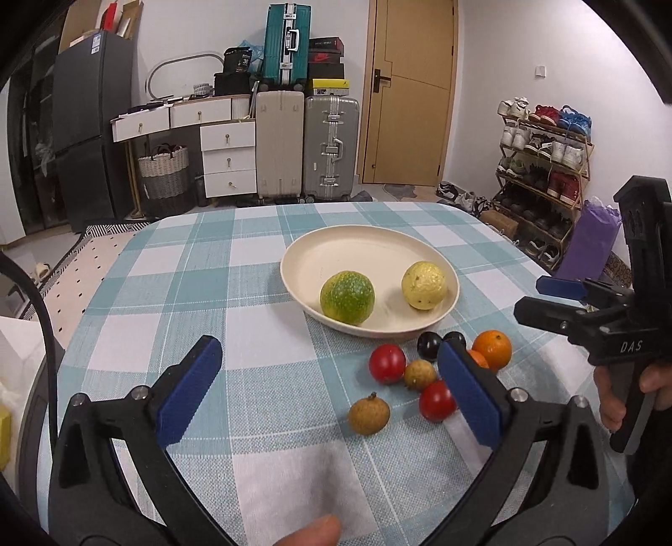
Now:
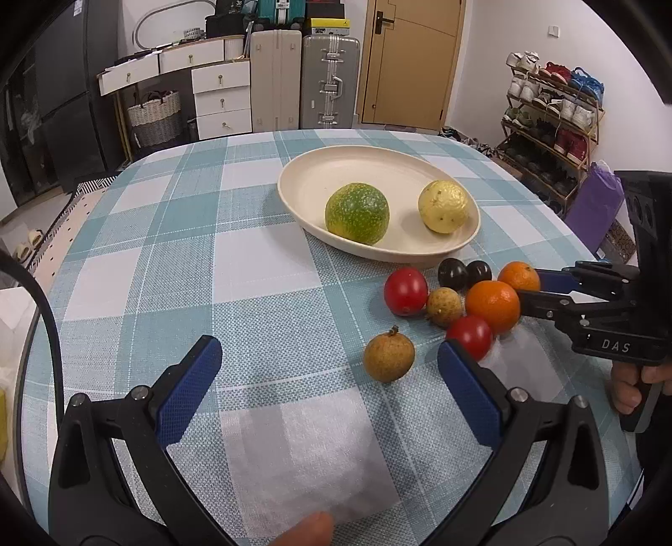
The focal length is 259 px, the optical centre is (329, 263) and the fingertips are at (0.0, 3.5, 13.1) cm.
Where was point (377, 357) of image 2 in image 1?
[357, 416]
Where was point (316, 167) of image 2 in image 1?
[314, 248]
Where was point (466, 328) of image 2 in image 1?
[437, 391]
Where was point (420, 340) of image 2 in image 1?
[398, 402]
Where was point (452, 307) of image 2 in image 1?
[425, 377]
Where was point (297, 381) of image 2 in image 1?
[295, 433]
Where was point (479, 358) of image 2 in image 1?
[447, 415]
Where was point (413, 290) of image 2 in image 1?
[392, 363]
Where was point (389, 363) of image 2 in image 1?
[366, 421]
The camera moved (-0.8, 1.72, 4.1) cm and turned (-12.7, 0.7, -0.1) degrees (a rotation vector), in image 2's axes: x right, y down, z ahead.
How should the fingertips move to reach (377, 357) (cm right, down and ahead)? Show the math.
In image 1: (357, 416)
Lens distortion: too large to triangulate
Depth ≈ 12.6 cm
Right of the camera ≈ 2.5 cm
Down from the camera ≈ 4.8 cm
Offset = (right, down, depth) - fingertips = (2.5, 4.8, 12.6) - (0.0, 3.5, 13.1) = (2.5, 1.3, -0.5) cm
Between the fingers? maybe
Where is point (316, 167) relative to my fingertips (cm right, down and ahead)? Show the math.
In image 1: (314, 248)
Lens distortion: too large to triangulate
Depth ≈ 29.9 cm
Right of the camera ≈ -1.5 cm
Down from the camera ≈ -11.6 cm
Offset = (right, down, depth) - fingertips = (-1.5, -11.6, 29.9) - (0.0, 3.5, 13.1) = (-1.5, -15.1, 16.8) cm
Between the fingers? no
